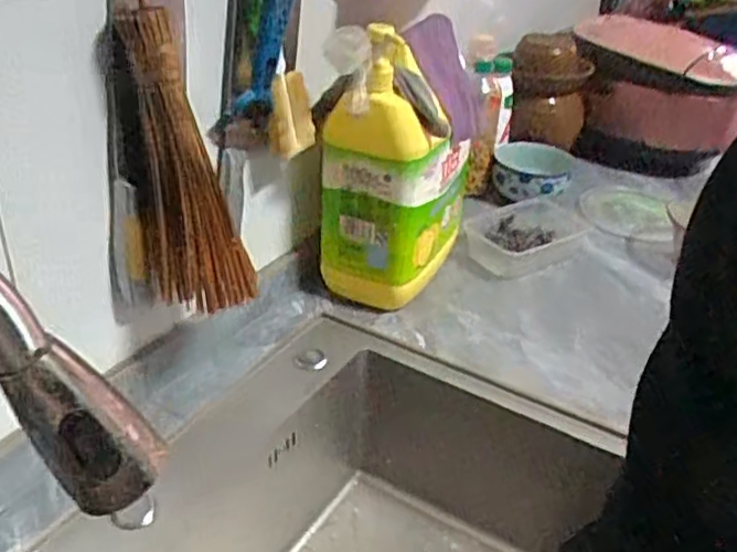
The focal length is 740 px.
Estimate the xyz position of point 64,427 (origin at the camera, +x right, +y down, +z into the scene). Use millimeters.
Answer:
(-143, 71, 346)

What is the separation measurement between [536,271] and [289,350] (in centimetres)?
35.4

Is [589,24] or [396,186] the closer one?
[396,186]

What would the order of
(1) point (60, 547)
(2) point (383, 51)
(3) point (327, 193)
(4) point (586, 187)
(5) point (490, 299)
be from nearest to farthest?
(1) point (60, 547) < (2) point (383, 51) < (3) point (327, 193) < (5) point (490, 299) < (4) point (586, 187)

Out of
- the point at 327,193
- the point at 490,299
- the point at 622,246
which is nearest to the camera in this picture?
the point at 327,193

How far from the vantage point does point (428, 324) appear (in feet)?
2.910

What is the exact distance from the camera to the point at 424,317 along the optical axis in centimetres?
89.6

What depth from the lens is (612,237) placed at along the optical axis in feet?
3.478

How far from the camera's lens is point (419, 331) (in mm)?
866

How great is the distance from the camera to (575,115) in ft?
3.920

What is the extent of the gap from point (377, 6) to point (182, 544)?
0.662 m

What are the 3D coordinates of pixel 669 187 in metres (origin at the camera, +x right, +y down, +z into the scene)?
(0.485, -0.143, 1.192)

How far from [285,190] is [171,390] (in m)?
0.255

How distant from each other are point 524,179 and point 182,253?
581mm

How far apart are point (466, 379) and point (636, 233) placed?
437mm

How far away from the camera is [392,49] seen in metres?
0.768

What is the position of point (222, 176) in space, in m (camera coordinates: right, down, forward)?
(-0.151, -0.103, 0.761)

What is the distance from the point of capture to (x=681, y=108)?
3.904 ft

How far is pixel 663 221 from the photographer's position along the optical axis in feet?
3.669

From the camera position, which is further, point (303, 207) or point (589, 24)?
point (589, 24)

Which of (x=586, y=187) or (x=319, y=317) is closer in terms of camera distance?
(x=319, y=317)

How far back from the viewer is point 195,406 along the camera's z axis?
2.488 feet

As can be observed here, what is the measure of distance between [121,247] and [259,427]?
26.8 centimetres
